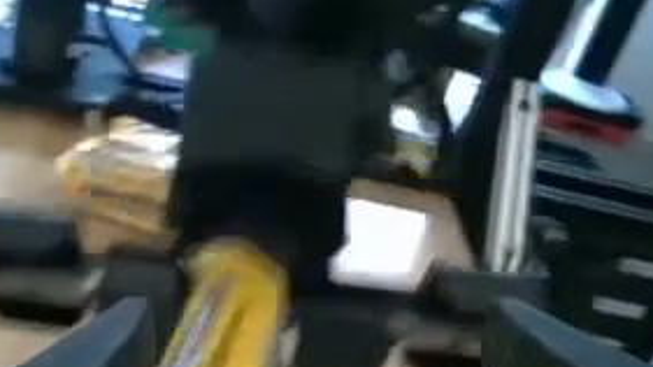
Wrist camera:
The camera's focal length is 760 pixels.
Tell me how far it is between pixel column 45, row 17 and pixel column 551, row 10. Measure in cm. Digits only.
37.7

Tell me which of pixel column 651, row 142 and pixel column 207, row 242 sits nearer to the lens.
pixel column 207, row 242

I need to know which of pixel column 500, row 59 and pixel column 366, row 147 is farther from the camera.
pixel column 500, row 59

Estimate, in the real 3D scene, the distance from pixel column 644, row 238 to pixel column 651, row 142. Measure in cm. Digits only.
287.4

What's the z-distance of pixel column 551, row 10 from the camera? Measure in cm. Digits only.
57.0

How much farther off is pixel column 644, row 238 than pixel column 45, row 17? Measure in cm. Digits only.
11.3

